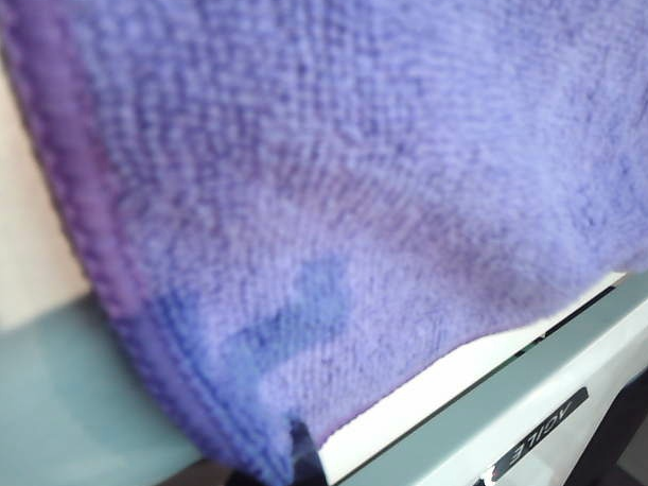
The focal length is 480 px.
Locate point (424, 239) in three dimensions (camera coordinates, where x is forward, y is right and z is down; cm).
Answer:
(9.5, 2.0, -0.1)

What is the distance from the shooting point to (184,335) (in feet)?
0.240

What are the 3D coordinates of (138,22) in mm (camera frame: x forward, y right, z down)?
(49, -19, -22)

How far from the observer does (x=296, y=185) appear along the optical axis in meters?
0.070

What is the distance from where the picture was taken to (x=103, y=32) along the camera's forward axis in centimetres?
4.8

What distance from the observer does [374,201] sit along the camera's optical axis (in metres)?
0.080

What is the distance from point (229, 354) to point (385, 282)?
35 mm

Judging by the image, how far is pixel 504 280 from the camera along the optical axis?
0.121 metres

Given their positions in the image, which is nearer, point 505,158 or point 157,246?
point 157,246

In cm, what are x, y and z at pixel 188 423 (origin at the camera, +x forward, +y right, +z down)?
(8.3, -2.3, 3.1)

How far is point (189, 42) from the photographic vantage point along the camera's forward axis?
53mm

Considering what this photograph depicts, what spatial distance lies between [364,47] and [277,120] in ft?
0.051

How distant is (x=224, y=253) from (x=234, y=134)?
18 mm

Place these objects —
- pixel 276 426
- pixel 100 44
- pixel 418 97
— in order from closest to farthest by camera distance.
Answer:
pixel 100 44, pixel 418 97, pixel 276 426

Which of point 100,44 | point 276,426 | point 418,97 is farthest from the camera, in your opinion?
point 276,426

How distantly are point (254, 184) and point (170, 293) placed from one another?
0.020 meters

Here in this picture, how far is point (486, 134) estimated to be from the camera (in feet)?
0.294

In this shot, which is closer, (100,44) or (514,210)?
(100,44)

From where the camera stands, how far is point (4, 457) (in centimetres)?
6.8

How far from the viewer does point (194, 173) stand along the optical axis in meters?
0.061

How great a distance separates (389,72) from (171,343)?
51 mm
